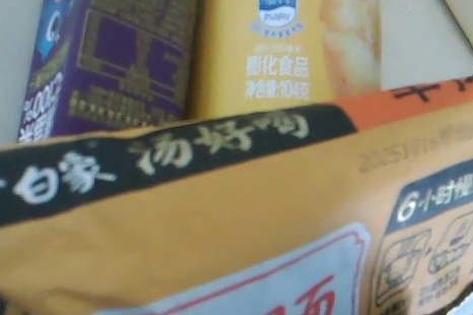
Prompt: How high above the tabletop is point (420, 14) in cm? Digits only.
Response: 0.0

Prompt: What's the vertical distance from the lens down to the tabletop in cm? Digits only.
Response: 15.2

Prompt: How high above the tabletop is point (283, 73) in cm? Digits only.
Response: 6.2

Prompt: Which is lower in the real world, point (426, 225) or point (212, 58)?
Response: point (212, 58)

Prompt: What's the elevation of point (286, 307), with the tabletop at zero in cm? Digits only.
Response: 8.6

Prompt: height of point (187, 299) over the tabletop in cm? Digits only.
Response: 8.8

